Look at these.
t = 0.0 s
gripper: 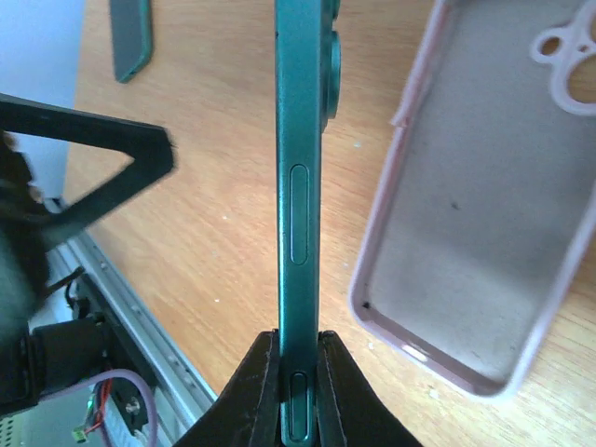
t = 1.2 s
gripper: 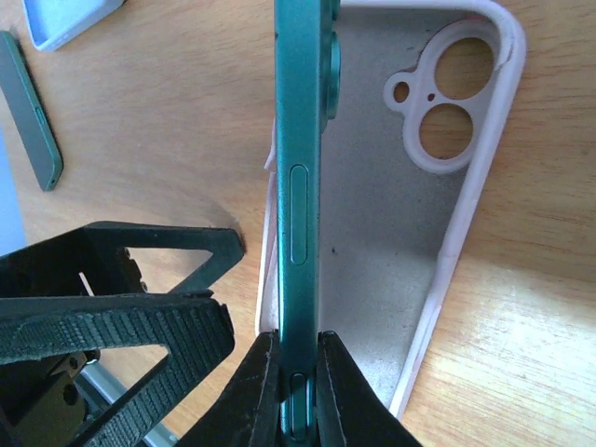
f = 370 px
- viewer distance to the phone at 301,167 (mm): 61
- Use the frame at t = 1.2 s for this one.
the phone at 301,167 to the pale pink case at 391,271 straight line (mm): 84
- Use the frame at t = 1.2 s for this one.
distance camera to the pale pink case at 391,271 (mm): 133
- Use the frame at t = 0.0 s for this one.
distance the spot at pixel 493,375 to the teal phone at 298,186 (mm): 126
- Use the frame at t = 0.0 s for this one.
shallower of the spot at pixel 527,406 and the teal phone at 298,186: teal phone at 298,186
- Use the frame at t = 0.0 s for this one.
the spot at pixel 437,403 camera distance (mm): 155
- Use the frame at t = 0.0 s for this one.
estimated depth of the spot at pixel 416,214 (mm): 161
